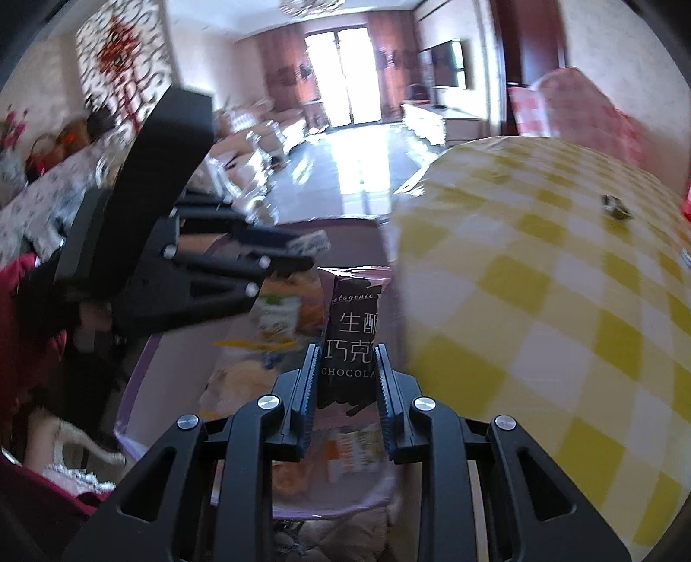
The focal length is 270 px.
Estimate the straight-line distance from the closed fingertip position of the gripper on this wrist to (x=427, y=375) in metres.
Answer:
0.061

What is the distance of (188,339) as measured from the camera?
0.974 ft

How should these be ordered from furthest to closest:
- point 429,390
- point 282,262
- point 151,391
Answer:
1. point 151,391
2. point 282,262
3. point 429,390

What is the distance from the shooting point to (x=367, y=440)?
0.711 ft

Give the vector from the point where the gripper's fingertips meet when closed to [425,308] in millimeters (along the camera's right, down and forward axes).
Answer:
(59, -21, 68)

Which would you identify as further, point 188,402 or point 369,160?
point 369,160

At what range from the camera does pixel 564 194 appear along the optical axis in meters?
0.299

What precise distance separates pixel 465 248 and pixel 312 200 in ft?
7.382

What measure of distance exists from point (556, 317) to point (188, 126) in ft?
0.835

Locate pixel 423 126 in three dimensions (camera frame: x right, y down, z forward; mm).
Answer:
(1067, -2251, 3095)

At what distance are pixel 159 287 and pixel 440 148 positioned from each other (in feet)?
11.891

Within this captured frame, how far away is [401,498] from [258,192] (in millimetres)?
2523

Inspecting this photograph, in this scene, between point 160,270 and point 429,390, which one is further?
point 429,390

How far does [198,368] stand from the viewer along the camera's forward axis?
0.301 metres

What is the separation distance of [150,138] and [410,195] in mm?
322

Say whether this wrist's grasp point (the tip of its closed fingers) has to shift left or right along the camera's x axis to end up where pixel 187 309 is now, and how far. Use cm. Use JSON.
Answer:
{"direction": "left", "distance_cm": 8.3}

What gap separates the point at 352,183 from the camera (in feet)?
8.101

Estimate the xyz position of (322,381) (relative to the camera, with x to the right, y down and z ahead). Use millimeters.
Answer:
(-11, 41, 111)

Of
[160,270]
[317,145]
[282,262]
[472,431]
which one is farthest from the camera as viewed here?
[317,145]

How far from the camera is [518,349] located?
153 mm

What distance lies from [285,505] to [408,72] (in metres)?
5.550

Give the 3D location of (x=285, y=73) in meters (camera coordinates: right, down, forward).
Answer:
(-1.133, -3.952, 3.632)

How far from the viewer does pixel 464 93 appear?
2489mm

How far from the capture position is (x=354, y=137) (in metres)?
3.967

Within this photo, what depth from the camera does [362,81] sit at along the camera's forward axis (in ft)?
12.555

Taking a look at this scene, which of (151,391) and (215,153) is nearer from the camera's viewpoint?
(151,391)

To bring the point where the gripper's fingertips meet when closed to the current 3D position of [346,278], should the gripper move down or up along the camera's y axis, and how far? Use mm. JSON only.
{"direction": "up", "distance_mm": 41}
